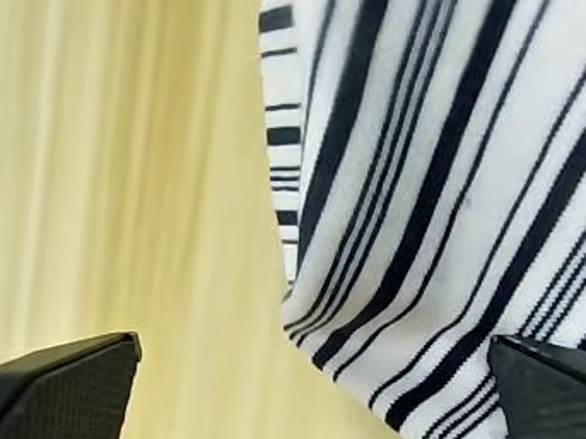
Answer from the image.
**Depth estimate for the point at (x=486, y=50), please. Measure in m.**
Approx. 0.095 meters.

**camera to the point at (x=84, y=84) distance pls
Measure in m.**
Approx. 0.233 meters.

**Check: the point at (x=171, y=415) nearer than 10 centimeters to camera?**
No.

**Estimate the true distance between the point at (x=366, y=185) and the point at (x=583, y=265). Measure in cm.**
Approx. 4.5 centimeters.

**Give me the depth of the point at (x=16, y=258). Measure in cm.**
Approx. 27.5 centimeters.

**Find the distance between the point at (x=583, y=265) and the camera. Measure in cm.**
Approx. 8.1 centimeters.

